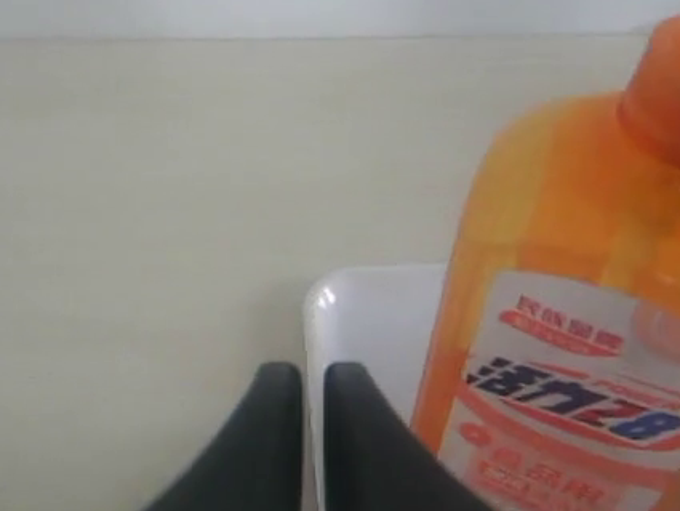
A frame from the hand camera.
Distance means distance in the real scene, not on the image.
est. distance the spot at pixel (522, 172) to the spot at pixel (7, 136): 16.1 inches
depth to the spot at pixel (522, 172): 7.8 inches
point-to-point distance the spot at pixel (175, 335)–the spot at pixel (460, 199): 7.9 inches
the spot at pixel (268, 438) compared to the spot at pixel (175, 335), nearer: the spot at pixel (268, 438)
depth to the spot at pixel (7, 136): 20.0 inches
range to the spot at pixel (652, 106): 6.9 inches
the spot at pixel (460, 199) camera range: 19.7 inches
